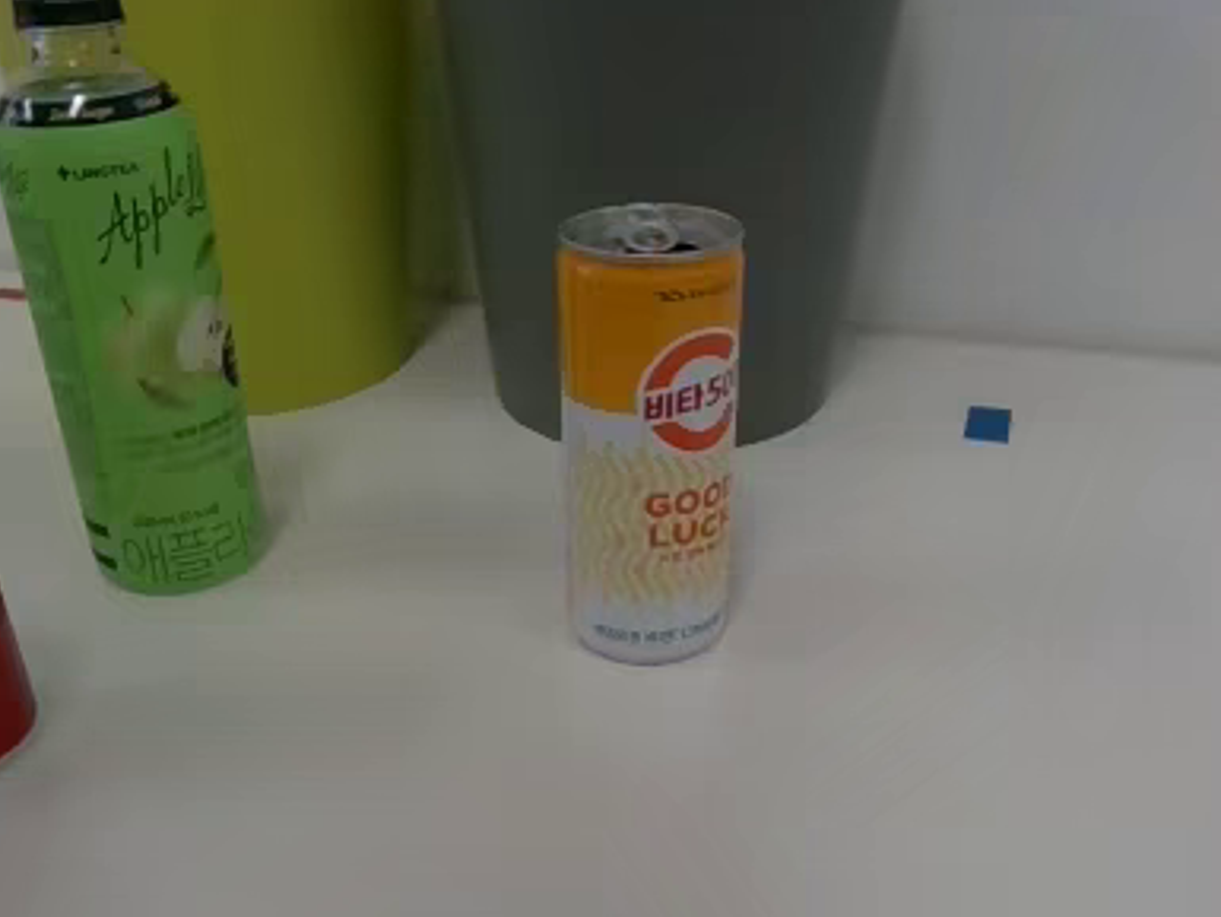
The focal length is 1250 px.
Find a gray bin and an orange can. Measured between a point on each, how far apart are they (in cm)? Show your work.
Gray bin: pixel (750, 30), depth ~ 43.5 cm
Orange can: pixel (648, 318), depth ~ 33.8 cm
Offset across the image ~ 13.4 cm
Depth offset = 43.5 - 33.8 = 9.7 cm
Distance = sqrt(offset across the image**2 + depth offset**2) = sqrt(13.4**2 + 9.7**2) = 16.5 cm
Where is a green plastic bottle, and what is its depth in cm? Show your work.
Pixel: (106, 198)
Edges: (25, 288), (213, 241)
Size in the image = sqrt((213 - 25)**2 + (288 - 241)**2) = 194 px
True size ~ 6.1 cm
Depth = focal length * true size / size in the image = 1250 * 6.1 / 194 = 39.3 cm
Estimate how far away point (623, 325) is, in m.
0.340
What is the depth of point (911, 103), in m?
0.592
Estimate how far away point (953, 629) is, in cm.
41.6
